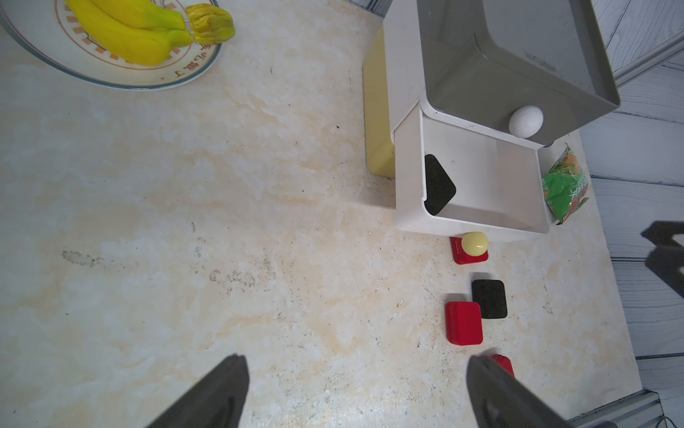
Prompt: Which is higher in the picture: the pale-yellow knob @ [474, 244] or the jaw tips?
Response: the pale-yellow knob @ [474, 244]

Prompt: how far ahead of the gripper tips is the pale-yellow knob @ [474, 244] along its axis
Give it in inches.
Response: 7.7

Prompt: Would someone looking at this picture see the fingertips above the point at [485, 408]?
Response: yes

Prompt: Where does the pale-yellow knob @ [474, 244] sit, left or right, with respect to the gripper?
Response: right

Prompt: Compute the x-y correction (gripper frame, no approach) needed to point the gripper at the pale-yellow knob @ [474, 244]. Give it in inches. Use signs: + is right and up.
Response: [6.1, -2.6]

